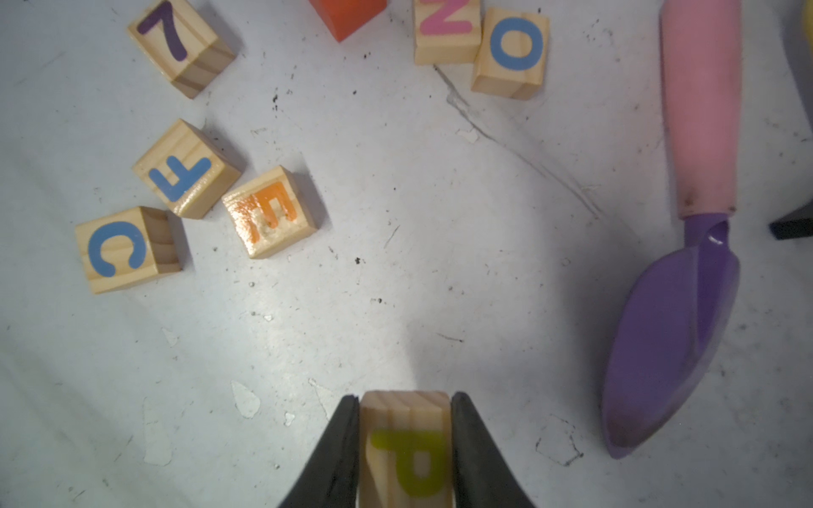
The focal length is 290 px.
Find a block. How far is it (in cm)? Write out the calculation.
Pixel: (170, 32)
Endpoints: (156, 66), (205, 22)
Size in the image = √((205 − 156)² + (66 − 22)²) = 66 px
Real size ≈ 2.8 cm
Distance = focal length × real size / size in the image = 290 × 2.8 / 66 = 12.3 cm
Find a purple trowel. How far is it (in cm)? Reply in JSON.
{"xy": [684, 291], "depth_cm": 11.4}
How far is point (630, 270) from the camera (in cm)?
14.4
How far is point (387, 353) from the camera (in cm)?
14.1
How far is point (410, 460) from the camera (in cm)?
7.8
